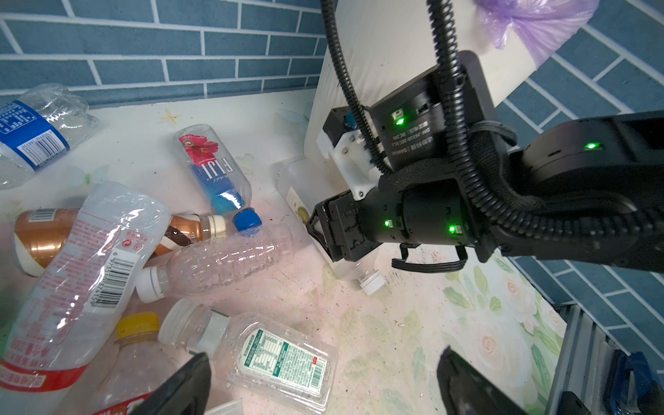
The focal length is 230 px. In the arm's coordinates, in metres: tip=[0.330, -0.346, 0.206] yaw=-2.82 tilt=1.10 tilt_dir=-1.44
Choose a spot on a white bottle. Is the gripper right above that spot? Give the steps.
White bottle: pixel (264, 356)
Spot straight below the gripper: (265, 381)
Offset right in the picture ≈ -0.003 m
Offset up in the picture ≈ 0.018 m
Picture right, in the arm's axes = (cos(yaw), sin(yaw)) = (cos(-2.82), sin(-2.82)) = (-0.949, -0.316)
Picture up, in the arm's axes = (-sin(yaw), cos(yaw)) = (0.316, -0.949)
Move = offset right × picture right + offset up × picture up = -0.003 × (-0.949, -0.316) + 0.018 × (0.316, -0.949) = (0.009, -0.016) m
Goal = tip + move = (0.330, -0.346) + (0.009, -0.016) = (0.339, -0.362) m
Length of the move = √(0.009² + (-0.016)²) = 0.018 m
Lined up (within 0.02 m)? 0.018 < 0.02, so yes
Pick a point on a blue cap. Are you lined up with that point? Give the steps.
Blue cap: pixel (245, 221)
Spot straight below the gripper: (265, 381)
Offset right in the picture ≈ -0.043 m
Offset up in the picture ≈ 0.160 m
Picture right, in the arm's axes = (cos(yaw), sin(yaw)) = (cos(-2.82), sin(-2.82)) = (-0.949, -0.316)
Picture up, in the arm's axes = (-sin(yaw), cos(yaw)) = (0.316, -0.949)
Move = offset right × picture right + offset up × picture up = -0.043 × (-0.949, -0.316) + 0.160 × (0.316, -0.949) = (0.091, -0.138) m
Goal = tip + move = (0.330, -0.346) + (0.091, -0.138) = (0.421, -0.484) m
Length of the move = √(0.091² + (-0.138)²) = 0.165 m
Lined up (within 0.02 m)? 0.165 ≥ 0.02, so no
